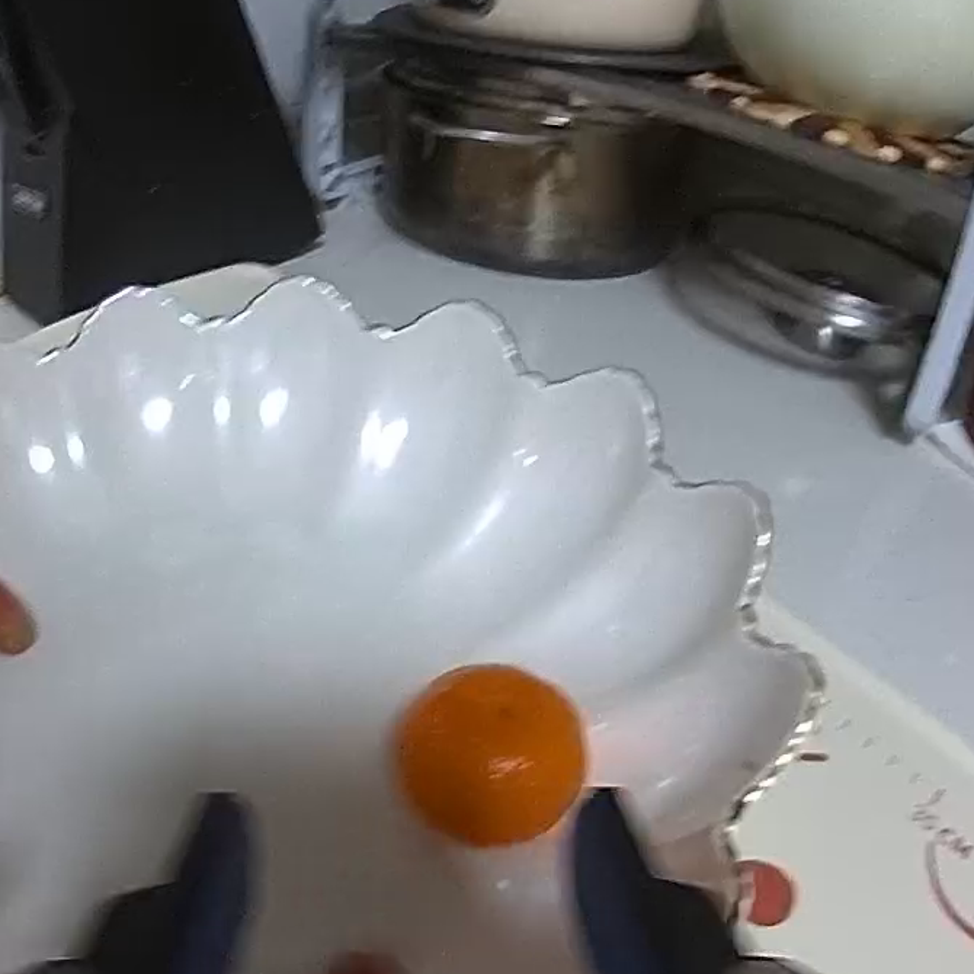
The small orange at (487, 747) measures 5 cm across.
Along the camera's viewing axis, the small orange at (487, 747) is 20 cm out.
The distance from the camera to the white scalloped bowl at (253, 525) comes out to 30 cm.
